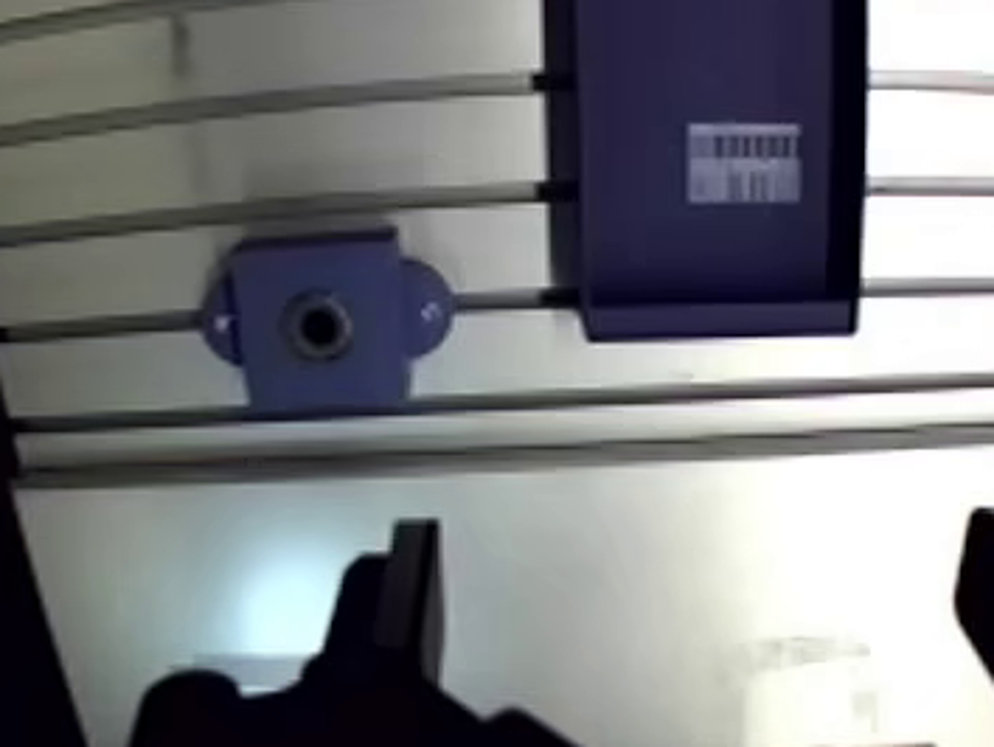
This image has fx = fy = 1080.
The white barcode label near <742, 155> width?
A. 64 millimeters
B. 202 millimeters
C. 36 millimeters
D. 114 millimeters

C

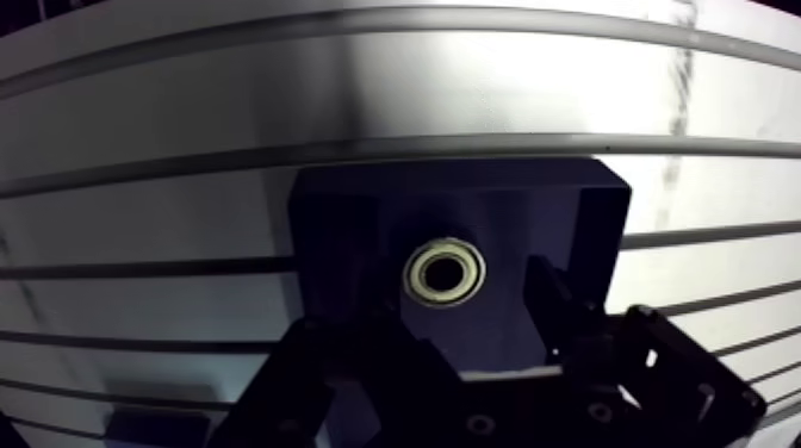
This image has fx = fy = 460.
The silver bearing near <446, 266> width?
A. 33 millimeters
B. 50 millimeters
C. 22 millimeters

A

